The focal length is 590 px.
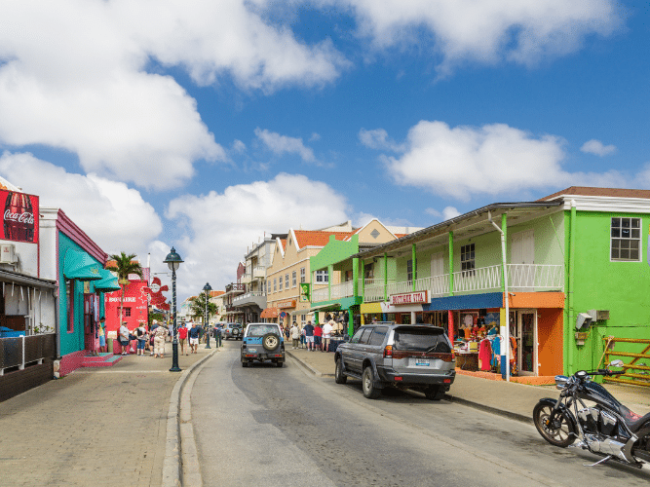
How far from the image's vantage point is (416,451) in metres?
7.98

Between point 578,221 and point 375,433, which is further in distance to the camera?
point 578,221

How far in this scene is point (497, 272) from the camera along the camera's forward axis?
19.2 metres

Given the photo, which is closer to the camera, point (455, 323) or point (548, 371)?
point (548, 371)

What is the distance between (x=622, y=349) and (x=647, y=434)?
11700mm

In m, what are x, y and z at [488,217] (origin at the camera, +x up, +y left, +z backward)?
(0.78, -4.94, -17.75)

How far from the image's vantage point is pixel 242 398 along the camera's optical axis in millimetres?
13323

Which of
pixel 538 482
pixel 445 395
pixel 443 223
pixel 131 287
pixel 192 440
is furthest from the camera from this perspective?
pixel 131 287

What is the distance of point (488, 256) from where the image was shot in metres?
21.6

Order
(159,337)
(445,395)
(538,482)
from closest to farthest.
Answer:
1. (538,482)
2. (445,395)
3. (159,337)

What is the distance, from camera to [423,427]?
998 cm

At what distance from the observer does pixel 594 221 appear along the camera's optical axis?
1743 centimetres

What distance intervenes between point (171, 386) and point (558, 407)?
993cm

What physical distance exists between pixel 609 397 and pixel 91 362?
18.0 m

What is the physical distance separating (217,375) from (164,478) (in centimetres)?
1327

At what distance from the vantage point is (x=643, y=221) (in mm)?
17727

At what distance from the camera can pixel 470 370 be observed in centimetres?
1939

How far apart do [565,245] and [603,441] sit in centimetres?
1079

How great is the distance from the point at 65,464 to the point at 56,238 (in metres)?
12.4

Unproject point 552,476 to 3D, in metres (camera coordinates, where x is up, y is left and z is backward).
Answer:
(-2.73, -2.66, -6.89)

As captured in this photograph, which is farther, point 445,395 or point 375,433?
point 445,395

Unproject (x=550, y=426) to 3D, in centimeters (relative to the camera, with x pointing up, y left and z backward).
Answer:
(-265, -326, -853)

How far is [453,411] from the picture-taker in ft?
39.5
